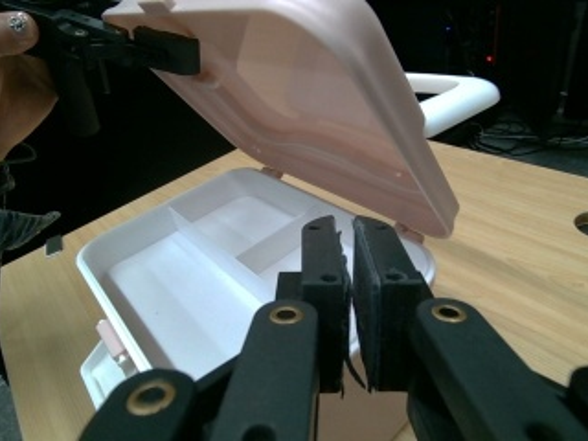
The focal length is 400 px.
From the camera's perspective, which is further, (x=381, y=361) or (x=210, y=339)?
(x=210, y=339)

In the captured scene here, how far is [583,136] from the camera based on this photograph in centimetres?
175.2

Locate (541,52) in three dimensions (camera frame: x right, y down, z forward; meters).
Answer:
(1.098, -0.748, 1.713)

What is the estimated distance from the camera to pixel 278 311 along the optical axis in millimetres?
68

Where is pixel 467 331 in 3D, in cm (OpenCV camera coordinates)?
(2.7, 1.7, 6.1)

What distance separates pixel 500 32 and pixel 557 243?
1.820 meters

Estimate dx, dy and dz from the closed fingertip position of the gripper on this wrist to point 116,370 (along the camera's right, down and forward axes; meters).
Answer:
(-0.115, 0.079, 0.120)

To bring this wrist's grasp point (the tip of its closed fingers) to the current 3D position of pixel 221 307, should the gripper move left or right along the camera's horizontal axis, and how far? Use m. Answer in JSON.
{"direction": "left", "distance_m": 0.060}

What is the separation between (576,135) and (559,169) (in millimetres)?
304

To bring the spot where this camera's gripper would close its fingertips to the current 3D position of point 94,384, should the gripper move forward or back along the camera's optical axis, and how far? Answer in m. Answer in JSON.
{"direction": "forward", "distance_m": 0.122}

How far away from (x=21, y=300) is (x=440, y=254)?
0.487m

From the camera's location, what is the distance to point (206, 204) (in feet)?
1.147

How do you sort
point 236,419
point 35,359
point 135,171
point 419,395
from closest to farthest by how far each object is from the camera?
point 236,419
point 419,395
point 35,359
point 135,171

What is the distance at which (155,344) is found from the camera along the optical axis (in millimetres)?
243

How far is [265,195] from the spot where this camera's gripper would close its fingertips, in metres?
0.239

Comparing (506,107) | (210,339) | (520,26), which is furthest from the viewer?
(506,107)

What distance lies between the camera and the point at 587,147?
1.707 metres

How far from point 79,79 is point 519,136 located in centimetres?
202.4

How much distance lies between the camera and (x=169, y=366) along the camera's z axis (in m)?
0.228

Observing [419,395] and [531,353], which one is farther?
[531,353]

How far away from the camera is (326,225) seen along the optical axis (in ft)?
0.332

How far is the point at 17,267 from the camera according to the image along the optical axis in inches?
21.58

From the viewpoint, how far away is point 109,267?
1.023 ft

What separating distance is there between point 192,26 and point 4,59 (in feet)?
0.481

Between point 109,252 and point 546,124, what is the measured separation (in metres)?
2.019

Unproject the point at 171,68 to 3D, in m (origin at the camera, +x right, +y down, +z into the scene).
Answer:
(-0.079, -0.098, 0.261)

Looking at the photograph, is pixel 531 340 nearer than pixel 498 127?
Yes
